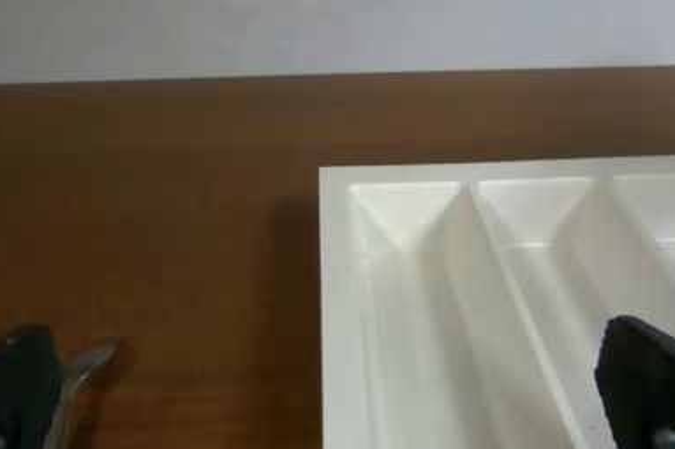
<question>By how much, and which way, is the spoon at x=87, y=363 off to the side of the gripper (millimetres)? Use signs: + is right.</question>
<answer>-126</answer>
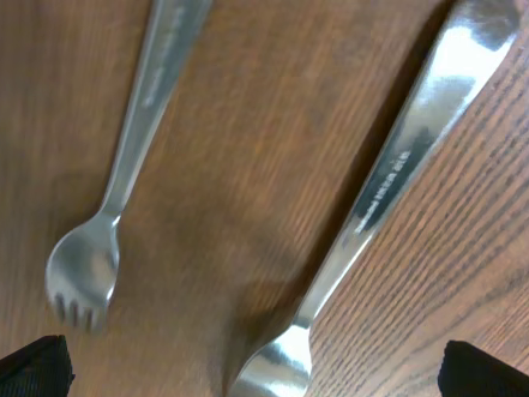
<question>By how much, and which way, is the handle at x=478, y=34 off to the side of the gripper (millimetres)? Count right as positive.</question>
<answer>+61</answer>
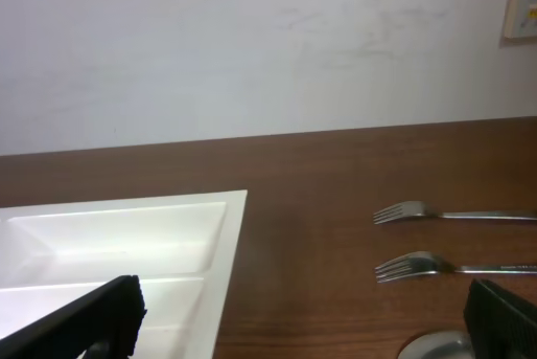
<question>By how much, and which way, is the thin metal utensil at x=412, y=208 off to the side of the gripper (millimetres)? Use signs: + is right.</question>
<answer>+128</answer>
